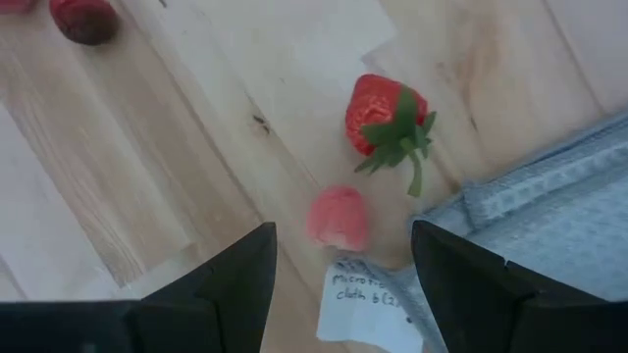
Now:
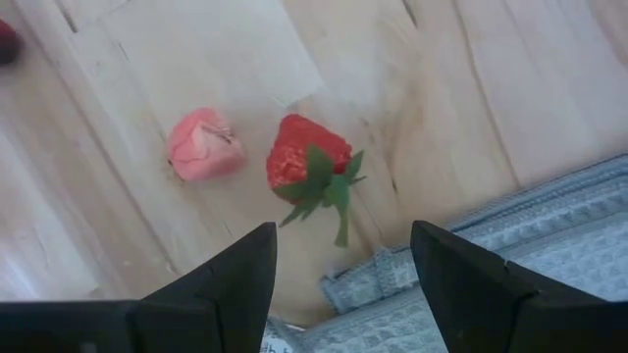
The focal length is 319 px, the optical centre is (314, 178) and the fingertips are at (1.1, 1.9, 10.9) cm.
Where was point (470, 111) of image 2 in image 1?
[545, 42]
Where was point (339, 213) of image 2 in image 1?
[413, 163]
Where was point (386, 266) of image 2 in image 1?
[475, 197]
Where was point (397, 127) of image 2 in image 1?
[472, 66]
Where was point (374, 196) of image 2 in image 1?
[452, 133]
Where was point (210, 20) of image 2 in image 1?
out of view
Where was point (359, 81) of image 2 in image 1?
[432, 27]
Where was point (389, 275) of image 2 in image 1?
[479, 206]
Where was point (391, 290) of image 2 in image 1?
[482, 222]
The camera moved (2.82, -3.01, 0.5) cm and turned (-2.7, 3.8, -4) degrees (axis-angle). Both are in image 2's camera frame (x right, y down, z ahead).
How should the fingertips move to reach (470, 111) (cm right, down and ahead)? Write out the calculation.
In image 1: (545, 42)
Lens distortion: small
With the camera's turn undone = (545, 42) rotated by (2.7, -3.8, 4) degrees = (527, 46)
Disparity in y = 46 − 111 = -65 px
Pixels from centre = 46 − 178 = -132 px
Depth = (focal length × move down − pixels from centre × move ahead) / disparity = (319 × (-3.01) − (-132) × 0.5) / (-65) = (-960.19 − (-66)) / (-65) = -894.19 / (-65) = 13.8 cm
Right of the camera = (x − centre x) × depth / focal length = (470 − 314) × 13.8 / 319 = 6.7 cm
Down from the camera = (y − centre y) × depth / focal length = (111 − 178) × 13.8 / 319 = -2.9 cm
From the fingertips = (right, down, depth) − fingertips = (6.7, -2.9, 13.8) − (1.1, 1.9, 10.9) = (5.6, -4.8, 2.9) cm
Between the fingers? no
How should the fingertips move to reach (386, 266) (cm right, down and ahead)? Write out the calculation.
In image 1: (475, 197)
Lens distortion: small
With the camera's turn undone = (475, 197) rotated by (2.7, -3.8, 4) degrees = (448, 192)
Disparity in y = 192 − 266 = -74 px
Pixels from centre = 192 − 178 = 14 px
Depth = (focal length × move down − pixels from centre × move ahead) / disparity = (319 × (-3.01) − 14 × 0.5) / (-74) = (-960.19 − 7) / (-74) = -967.19 / (-74) = 13.1 cm
Right of the camera = (x − centre x) × depth / focal length = (386 − 314) × 13.1 / 319 = 3.0 cm
Down from the camera = (y − centre y) × depth / focal length = (266 − 178) × 13.1 / 319 = 3.6 cm
From the fingertips = (right, down, depth) − fingertips = (3.0, 3.6, 13.1) − (1.1, 1.9, 10.9) = (1.9, 1.7, 2.2) cm
Between the fingers? no
